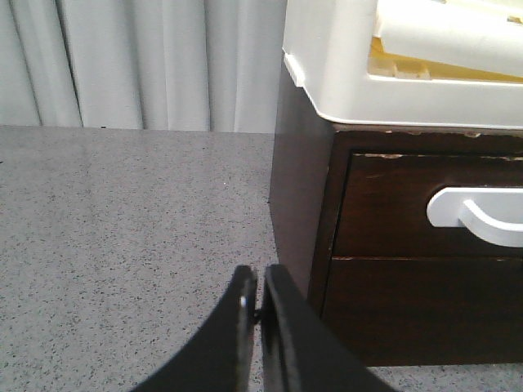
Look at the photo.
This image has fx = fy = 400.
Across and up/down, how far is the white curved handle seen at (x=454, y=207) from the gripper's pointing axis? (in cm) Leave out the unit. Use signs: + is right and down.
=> [12.8, 3.8]
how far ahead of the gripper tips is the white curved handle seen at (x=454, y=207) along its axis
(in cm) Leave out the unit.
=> 14.3
